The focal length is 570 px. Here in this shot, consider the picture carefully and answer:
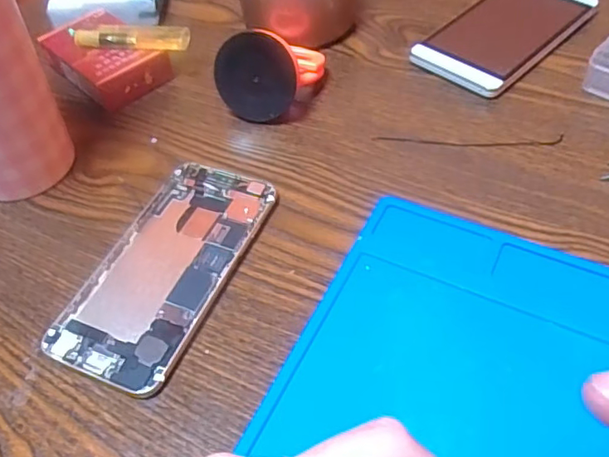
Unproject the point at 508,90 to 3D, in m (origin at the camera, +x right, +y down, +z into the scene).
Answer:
(0.136, -0.091, 0.379)

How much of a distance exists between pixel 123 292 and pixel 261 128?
5.55 inches

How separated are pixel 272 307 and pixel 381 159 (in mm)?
121

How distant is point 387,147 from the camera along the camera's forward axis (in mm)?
353

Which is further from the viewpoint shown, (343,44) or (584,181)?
(343,44)

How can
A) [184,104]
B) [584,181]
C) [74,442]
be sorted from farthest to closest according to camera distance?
[184,104]
[584,181]
[74,442]

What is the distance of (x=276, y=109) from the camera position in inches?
14.28

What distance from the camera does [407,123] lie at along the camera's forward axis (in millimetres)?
365

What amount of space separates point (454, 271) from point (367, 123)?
0.407 ft

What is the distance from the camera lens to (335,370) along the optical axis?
25.9cm

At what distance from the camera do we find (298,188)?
0.334m

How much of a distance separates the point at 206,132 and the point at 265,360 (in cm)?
17.2

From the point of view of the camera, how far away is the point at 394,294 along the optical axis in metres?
0.282

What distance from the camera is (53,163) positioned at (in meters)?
0.339

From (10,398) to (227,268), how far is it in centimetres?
11.6

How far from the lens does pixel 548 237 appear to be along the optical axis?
0.992 feet

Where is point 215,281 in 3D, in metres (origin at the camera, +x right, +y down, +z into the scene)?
(-0.045, 0.027, 0.290)

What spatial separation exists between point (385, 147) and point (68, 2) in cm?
28.7

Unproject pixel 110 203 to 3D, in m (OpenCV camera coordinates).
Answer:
(-0.114, -0.015, 0.337)

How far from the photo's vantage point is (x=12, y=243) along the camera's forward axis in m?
0.321

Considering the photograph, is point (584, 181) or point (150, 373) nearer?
point (150, 373)

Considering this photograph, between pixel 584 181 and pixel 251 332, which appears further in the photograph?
pixel 584 181

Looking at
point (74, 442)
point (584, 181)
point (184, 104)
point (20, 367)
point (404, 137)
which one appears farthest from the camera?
point (184, 104)
